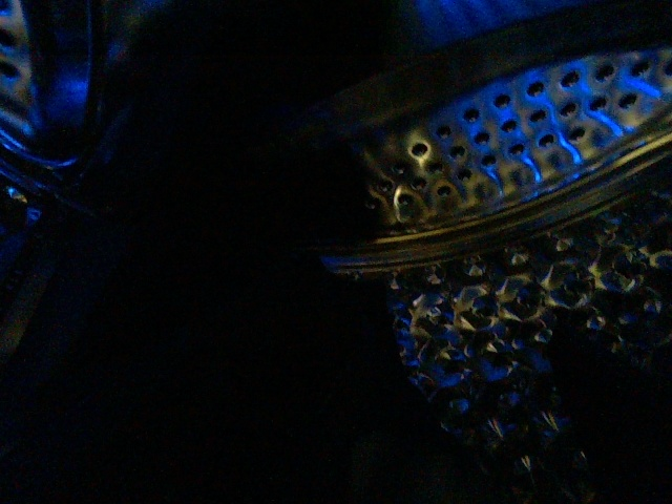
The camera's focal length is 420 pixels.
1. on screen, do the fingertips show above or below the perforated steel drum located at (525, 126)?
below
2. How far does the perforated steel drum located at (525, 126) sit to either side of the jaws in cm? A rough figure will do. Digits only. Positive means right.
13
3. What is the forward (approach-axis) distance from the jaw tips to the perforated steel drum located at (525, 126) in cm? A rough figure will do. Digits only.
23
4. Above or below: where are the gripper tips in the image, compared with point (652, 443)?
above
